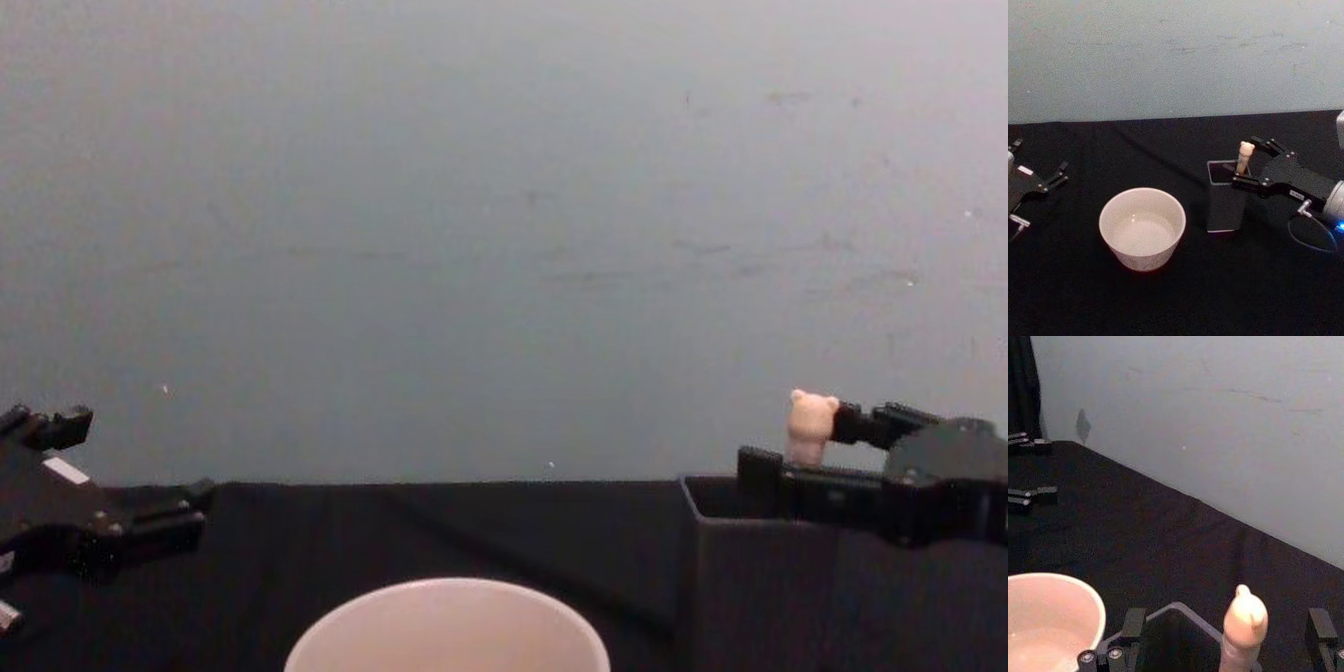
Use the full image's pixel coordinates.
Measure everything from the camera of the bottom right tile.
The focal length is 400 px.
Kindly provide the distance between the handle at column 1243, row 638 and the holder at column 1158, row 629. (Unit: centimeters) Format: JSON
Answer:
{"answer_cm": 7.6}
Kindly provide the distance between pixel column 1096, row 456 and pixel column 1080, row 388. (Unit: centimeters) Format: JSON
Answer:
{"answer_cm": 14.5}
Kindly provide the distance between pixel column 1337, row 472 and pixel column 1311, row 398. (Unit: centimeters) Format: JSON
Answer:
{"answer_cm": 8.7}
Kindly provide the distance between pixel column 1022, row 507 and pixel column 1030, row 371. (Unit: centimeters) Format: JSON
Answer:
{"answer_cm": 69.0}
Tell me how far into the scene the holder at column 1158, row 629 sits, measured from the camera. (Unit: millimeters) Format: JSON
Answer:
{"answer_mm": 219}
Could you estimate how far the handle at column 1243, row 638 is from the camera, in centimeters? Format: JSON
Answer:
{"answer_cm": 15.5}
